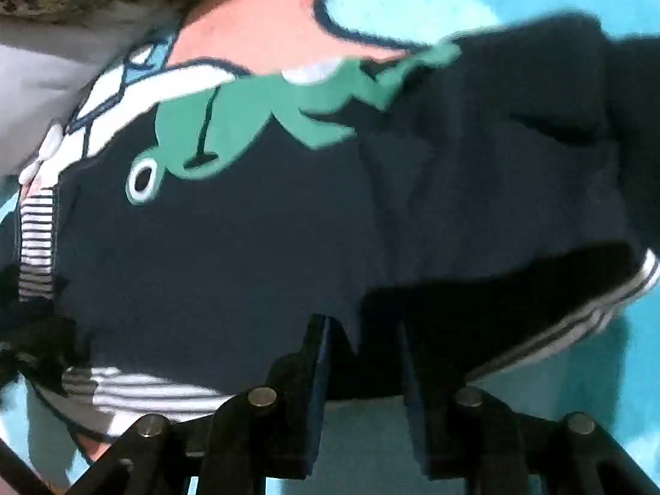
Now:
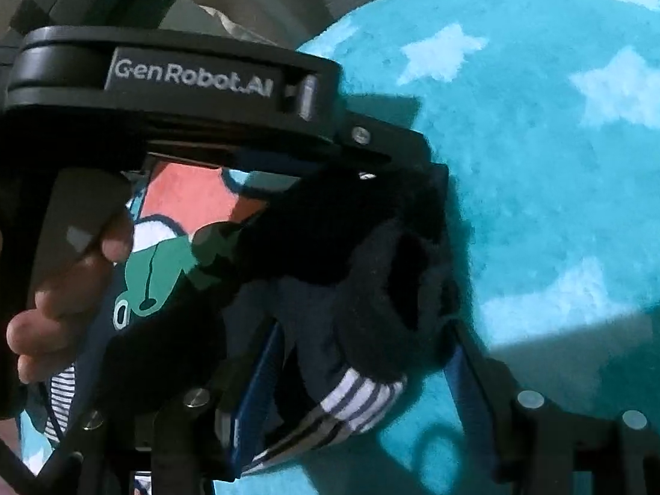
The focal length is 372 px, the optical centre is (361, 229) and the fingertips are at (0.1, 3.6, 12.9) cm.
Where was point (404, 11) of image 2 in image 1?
out of view
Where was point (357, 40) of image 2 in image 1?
out of view
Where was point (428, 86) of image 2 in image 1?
out of view
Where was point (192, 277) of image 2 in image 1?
[292, 125]
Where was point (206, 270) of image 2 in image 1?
[323, 119]
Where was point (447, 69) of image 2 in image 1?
out of view
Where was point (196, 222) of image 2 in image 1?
[273, 64]
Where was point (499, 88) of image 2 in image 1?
[652, 19]
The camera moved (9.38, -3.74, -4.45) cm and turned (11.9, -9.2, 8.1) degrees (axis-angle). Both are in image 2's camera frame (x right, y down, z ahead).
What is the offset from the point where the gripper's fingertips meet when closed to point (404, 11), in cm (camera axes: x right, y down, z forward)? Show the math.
Match in image 1: out of view, so can't triangulate
Depth by eye ≈ 24.0 cm
Right of the camera ≈ 3.1 cm
Down from the camera ≈ -16.1 cm
Offset = (right, down, depth) - fingertips = (3.1, -16.1, 24.0) - (0.1, 3.6, 12.9) = (3.0, -19.7, 11.1) cm
Between the fingers? no
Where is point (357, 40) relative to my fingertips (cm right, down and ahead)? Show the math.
Match in image 1: out of view, so can't triangulate
Depth by eye ≈ 24.9 cm
Right of the camera ≈ -0.4 cm
Down from the camera ≈ -13.9 cm
Offset = (right, down, depth) - fingertips = (-0.4, -13.9, 24.9) - (0.1, 3.6, 12.9) = (-0.5, -17.5, 12.0) cm
Between the fingers? no
